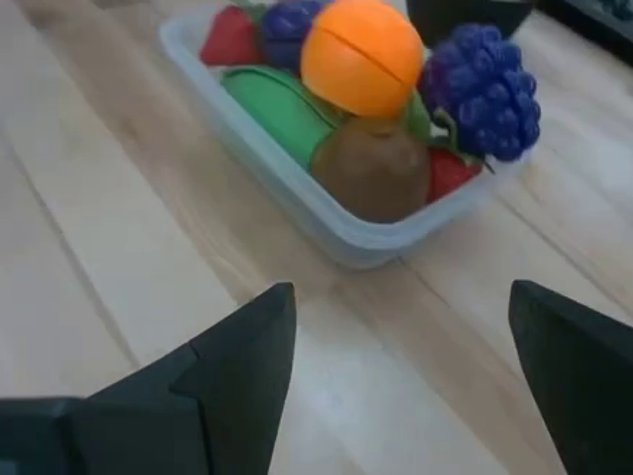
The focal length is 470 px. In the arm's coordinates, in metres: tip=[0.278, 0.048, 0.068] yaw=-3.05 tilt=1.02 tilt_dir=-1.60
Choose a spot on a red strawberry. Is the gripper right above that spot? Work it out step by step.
Red strawberry: at (232, 43)
Where the gripper would land: (338, 409)
Gap right in the picture ~ -0.066 m
Gap up in the picture ~ 0.163 m
Picture right, in the arm's axes = (cos(yaw), sin(yaw)) = (cos(-3.05), sin(-3.05)) = (-0.996, -0.091)
Picture up, in the arm's axes = (-sin(yaw), cos(yaw)) = (0.091, -0.996)
Move = gap right * picture right + gap up * picture up = -0.066 * (-0.996, -0.091) + 0.163 * (0.091, -0.996) = (0.081, -0.156) m
New position = tip + move = (0.278, 0.048) + (0.081, -0.156) = (0.359, -0.108) m
Distance to move = sqrt(0.081**2 + (-0.156)**2) = 0.176 m
Lined up (within 0.02 m)? 0.176 >= 0.02, so no
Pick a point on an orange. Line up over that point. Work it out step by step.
Orange: at (363, 48)
Where the gripper would land: (338, 409)
Gap right in the picture ~ -0.007 m (as if seen from straight overhead; perspective puts the point's pixel right of the landing spot)
Gap up in the picture ~ 0.116 m
Picture right, in the arm's axes = (cos(yaw), sin(yaw)) = (cos(-3.05), sin(-3.05)) = (-0.996, -0.091)
Picture up, in the arm's axes = (-sin(yaw), cos(yaw)) = (0.091, -0.996)
Move = gap right * picture right + gap up * picture up = -0.007 * (-0.996, -0.091) + 0.116 * (0.091, -0.996) = (0.018, -0.115) m
New position = tip + move = (0.278, 0.048) + (0.018, -0.115) = (0.296, -0.067) m
Distance to move = sqrt(0.018**2 + (-0.115)**2) = 0.116 m
Already lined up (within 0.02 m)? 0.116 >= 0.02, so no
